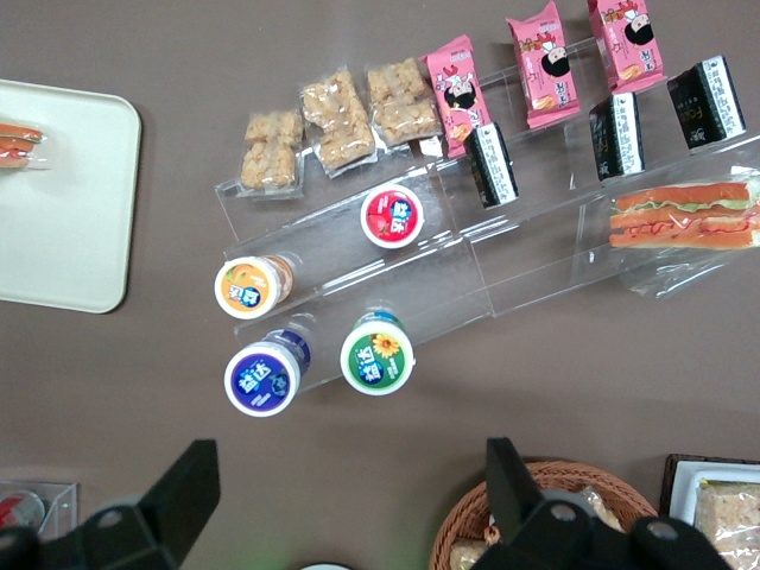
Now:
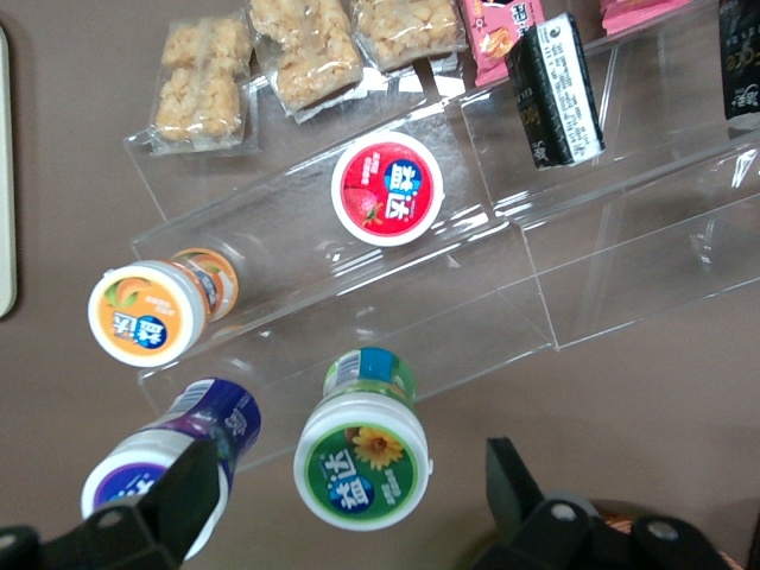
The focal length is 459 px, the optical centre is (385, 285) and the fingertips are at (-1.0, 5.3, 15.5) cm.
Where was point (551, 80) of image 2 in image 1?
[486, 157]
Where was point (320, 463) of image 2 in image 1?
[354, 354]
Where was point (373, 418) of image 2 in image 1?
[384, 329]
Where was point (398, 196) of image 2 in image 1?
[398, 220]
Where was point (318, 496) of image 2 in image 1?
[353, 374]
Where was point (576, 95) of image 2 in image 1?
[500, 166]
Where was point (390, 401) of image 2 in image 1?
[392, 325]
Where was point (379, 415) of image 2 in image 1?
[387, 328]
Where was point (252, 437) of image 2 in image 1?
[306, 365]
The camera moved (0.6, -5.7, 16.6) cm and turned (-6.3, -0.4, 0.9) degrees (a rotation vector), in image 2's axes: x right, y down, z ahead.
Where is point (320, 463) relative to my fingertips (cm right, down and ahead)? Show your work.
In image 1: (354, 354)
Lens distortion: small
Corrected for the turn = (354, 354) rotated by (6.3, 0.4, -0.9) degrees = (358, 303)
Disparity in y = 303 - 463 = -160 px
Pixels from centre = 303 - 285 = 18 px
Depth = (focal length * move down - pixels from centre * move ahead) / disparity = (459 * (-5.7) - 18 * 16.6) / (-160) = (-2616.3 - 298.8) / (-160) = -2915.1 / (-160) = 18.2 cm
Right of the camera = (x - centre x) * depth / focal length = (320 - 385) * 18.2 / 459 = -2.6 cm
Down from the camera = (y - centre y) * depth / focal length = (463 - 285) * 18.2 / 459 = 7.1 cm
From the fingertips = (right, down, depth) - fingertips = (-2.6, 7.1, 18.2) - (-1.0, 5.3, 15.5) = (-1.6, 1.8, 2.7) cm
If I closed now, would that point be between the fingertips? no
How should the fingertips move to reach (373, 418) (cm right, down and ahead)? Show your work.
In image 1: (384, 329)
Lens distortion: small
Corrected for the turn = (384, 329) rotated by (6.3, 0.4, -0.9) degrees = (387, 278)
Disparity in y = 278 - 418 = -140 px
Pixels from centre = 278 - 285 = -7 px
Depth = (focal length * move down - pixels from centre * move ahead) / disparity = (459 * (-5.7) - (-7) * 16.6) / (-140) = (-2616.3 - (-116.2)) / (-140) = -2500.1 / (-140) = 17.9 cm
Right of the camera = (x - centre x) * depth / focal length = (373 - 385) * 17.9 / 459 = -0.5 cm
Down from the camera = (y - centre y) * depth / focal length = (418 - 285) * 17.9 / 459 = 5.2 cm
From the fingertips = (right, down, depth) - fingertips = (-0.5, 5.2, 17.9) - (-1.0, 5.3, 15.5) = (0.5, -0.1, 2.4) cm
If I closed now, would that point be between the fingertips? no
